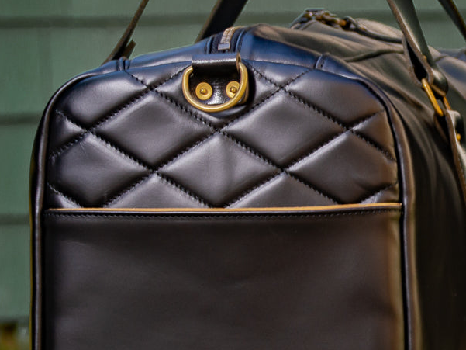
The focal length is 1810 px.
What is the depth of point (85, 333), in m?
1.264
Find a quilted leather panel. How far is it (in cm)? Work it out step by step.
Location: (224, 147)
Endpoints: (48, 144), (393, 142)
Apparent span = sqrt((393 - 48)^2 + (144 - 142)^2) = 345 px
Real span: about 23.8 cm
Depth = focal length * real span / apparent span = 1810 * 23.8 / 345 = 124.9 cm
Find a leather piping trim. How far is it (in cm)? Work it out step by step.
Location: (247, 208)
Endpoints: (44, 210), (399, 208)
Apparent span = sqrt((399 - 44)^2 + (210 - 208)^2) = 355 px
Real span: about 24.2 cm
Depth = focal length * real span / apparent span = 1810 * 24.2 / 355 = 123.4 cm
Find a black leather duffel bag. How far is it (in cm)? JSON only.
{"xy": [284, 235], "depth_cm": 123.7}
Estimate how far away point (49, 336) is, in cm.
127.5
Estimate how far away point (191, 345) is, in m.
1.245
